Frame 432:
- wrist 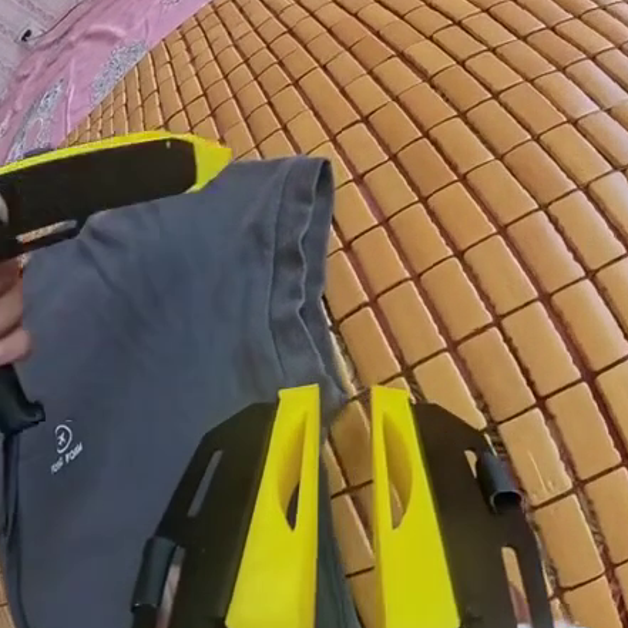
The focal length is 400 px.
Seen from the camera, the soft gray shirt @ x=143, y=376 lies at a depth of 11 inches.
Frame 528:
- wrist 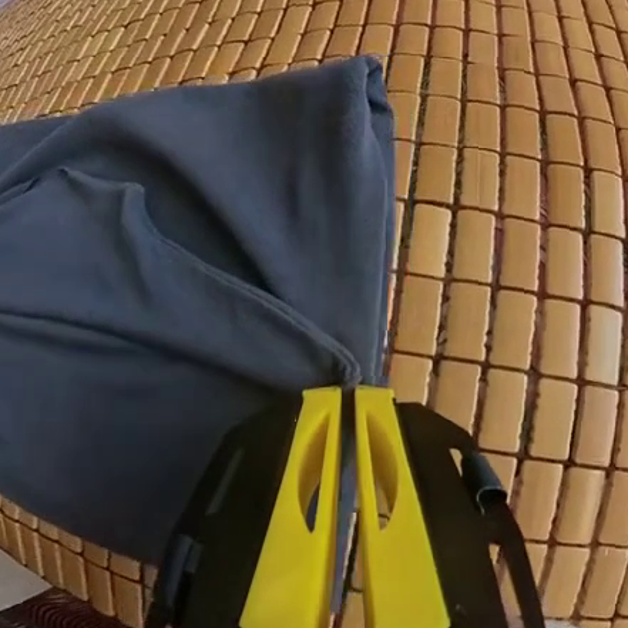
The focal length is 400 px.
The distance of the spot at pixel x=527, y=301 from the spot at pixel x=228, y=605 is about 7 inches.
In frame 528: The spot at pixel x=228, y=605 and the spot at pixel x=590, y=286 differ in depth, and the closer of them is the spot at pixel x=228, y=605.
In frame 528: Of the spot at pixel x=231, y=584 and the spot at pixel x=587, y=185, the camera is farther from the spot at pixel x=587, y=185.
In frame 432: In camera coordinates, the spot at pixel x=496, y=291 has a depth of 7 inches.
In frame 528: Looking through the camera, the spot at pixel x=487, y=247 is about 8 inches away.
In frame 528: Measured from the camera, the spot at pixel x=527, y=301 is 7 inches away.
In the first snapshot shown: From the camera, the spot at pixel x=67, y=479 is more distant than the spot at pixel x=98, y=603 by 2 inches.
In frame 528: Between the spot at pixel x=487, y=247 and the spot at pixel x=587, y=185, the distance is 3 inches.
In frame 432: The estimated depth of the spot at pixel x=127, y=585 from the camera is 9 inches.
